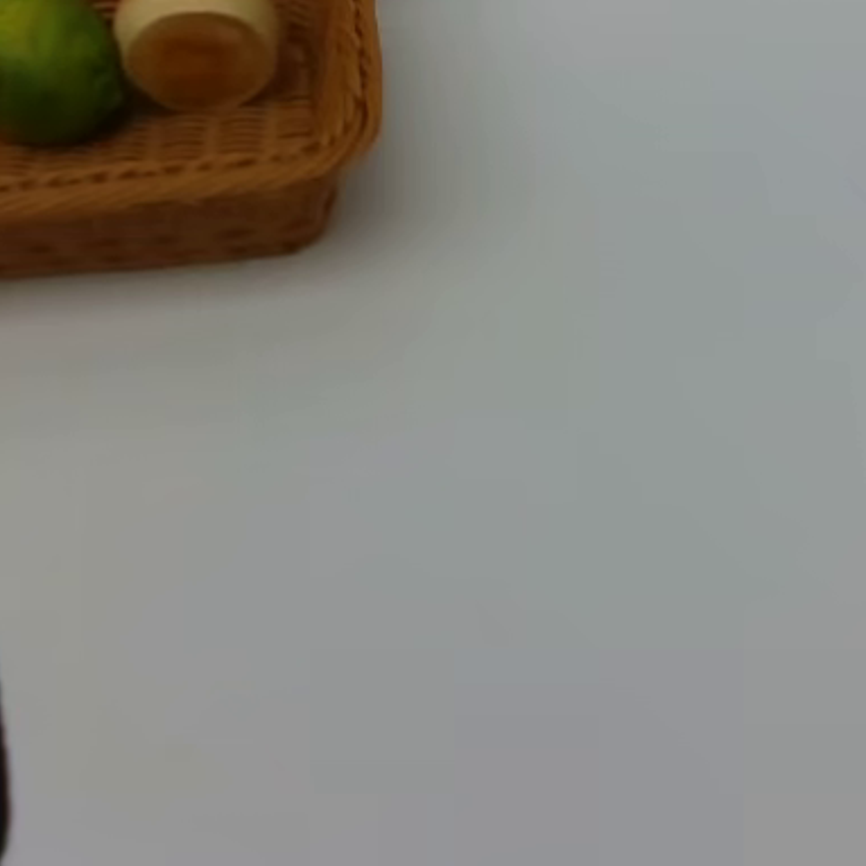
What's the range from the camera to the tan basket at (71, 209) (millimetres)? Answer: 487
Left or right of the gripper: the tan basket at (71, 209)? Answer: left
